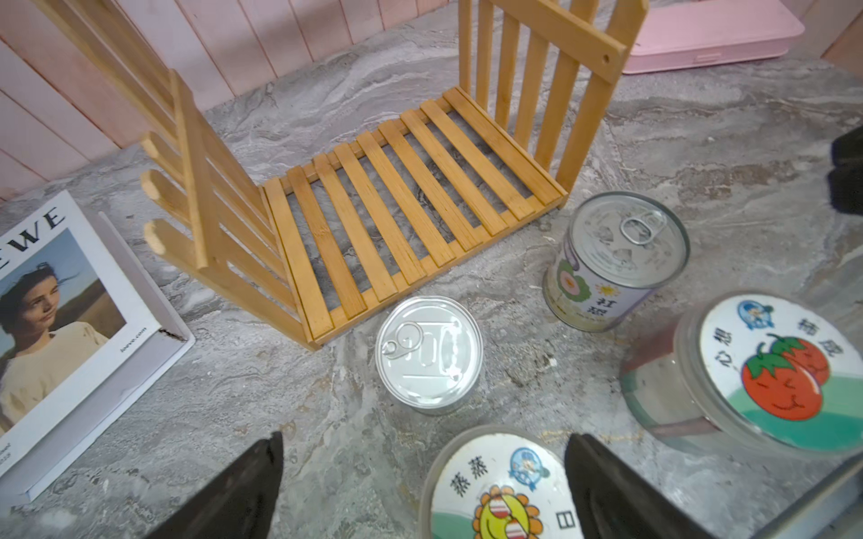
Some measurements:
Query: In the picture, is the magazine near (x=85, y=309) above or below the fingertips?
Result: above
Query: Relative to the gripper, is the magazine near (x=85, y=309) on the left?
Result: yes
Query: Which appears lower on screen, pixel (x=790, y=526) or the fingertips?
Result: pixel (x=790, y=526)
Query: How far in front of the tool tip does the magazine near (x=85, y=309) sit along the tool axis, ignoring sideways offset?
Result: roughly 0.18m
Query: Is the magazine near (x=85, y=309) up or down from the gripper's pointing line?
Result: down
